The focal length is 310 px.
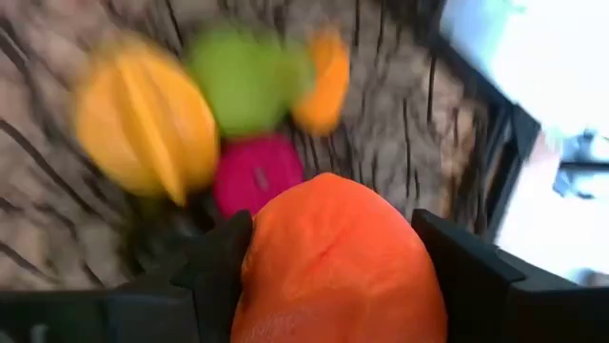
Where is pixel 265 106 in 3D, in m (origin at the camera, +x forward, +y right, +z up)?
(0.203, -0.025, 0.043)

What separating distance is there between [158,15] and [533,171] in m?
0.47

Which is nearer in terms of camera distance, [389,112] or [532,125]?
[389,112]

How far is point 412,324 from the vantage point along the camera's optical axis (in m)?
0.07

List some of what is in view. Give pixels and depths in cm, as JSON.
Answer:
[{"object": "yellow fruit", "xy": [144, 125], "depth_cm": 16.8}]

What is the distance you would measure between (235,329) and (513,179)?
0.43 m

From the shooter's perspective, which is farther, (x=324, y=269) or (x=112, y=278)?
(x=112, y=278)

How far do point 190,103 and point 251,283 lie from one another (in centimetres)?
13.8

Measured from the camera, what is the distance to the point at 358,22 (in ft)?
0.97

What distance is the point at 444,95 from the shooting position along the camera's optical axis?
1.131ft

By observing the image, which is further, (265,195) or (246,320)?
(265,195)

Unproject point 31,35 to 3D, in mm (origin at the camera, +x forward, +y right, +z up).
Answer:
(205, -182, 91)

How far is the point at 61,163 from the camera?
21.4 centimetres

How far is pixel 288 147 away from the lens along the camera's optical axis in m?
0.23

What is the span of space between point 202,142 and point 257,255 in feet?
0.42

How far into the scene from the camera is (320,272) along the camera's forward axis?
7.6 cm

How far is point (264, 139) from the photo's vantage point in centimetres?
22.1

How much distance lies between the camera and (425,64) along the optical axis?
331mm
